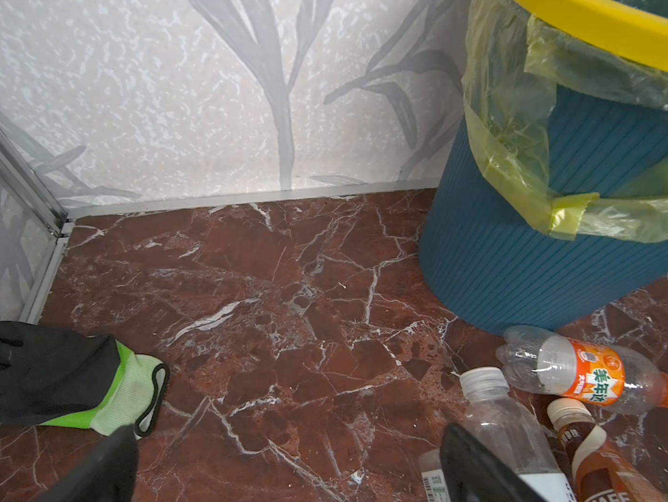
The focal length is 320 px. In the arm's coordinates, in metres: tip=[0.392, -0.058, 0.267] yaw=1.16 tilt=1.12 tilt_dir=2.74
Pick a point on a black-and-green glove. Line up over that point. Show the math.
Black-and-green glove: pixel (48, 373)
Where the gripper would land: (286, 499)
Error right in the image ≈ -0.263 m
Error up in the image ≈ 0.108 m
Image right, in the arm's axes = (cos(yaw), sin(yaw)) = (cos(1.16), sin(1.16)) = (0.399, 0.917)
Image up, in the arm's axes = (-sin(yaw), cos(yaw)) = (-0.917, 0.399)
Move = error right × image right + error up × image up = -0.263 × (0.399, 0.917) + 0.108 × (-0.917, 0.399) = (-0.204, -0.198) m
Goal = tip + move = (0.392, -0.058) + (-0.204, -0.198) = (0.188, -0.256) m
Length of the move = √((-0.204)² + (-0.198)²) = 0.284 m
Lined up before moving (within 0.02 m)? 0.284 ≥ 0.02, so no
